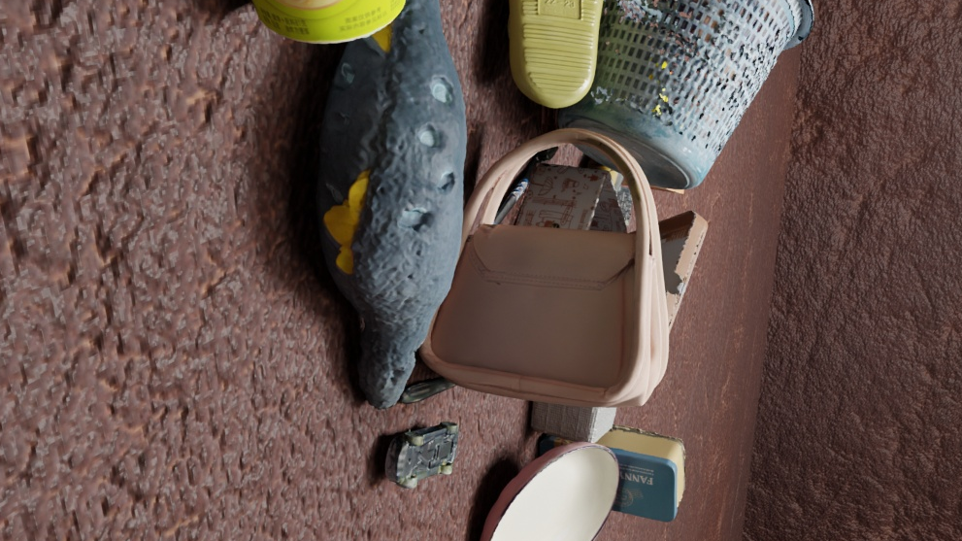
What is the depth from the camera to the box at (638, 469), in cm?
104.9
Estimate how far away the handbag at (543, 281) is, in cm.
74.1
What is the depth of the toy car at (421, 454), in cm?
72.6
